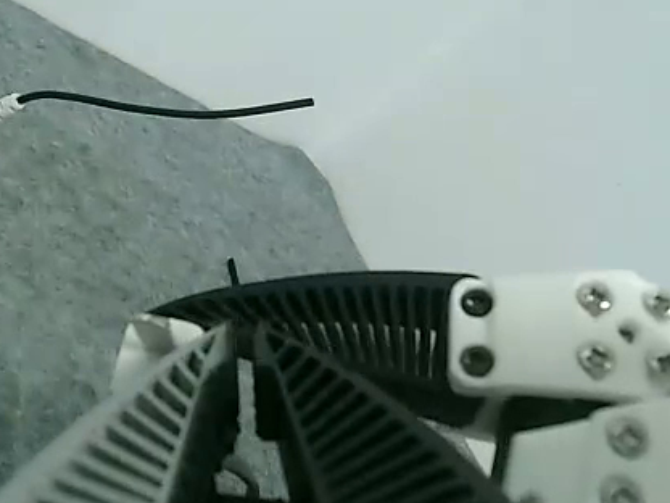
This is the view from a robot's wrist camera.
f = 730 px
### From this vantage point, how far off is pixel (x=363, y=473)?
Depth: 9.3 cm.

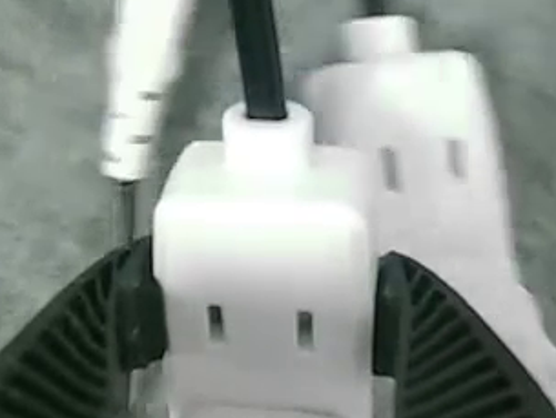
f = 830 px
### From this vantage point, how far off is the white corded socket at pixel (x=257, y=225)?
Depth: 12.0 cm.

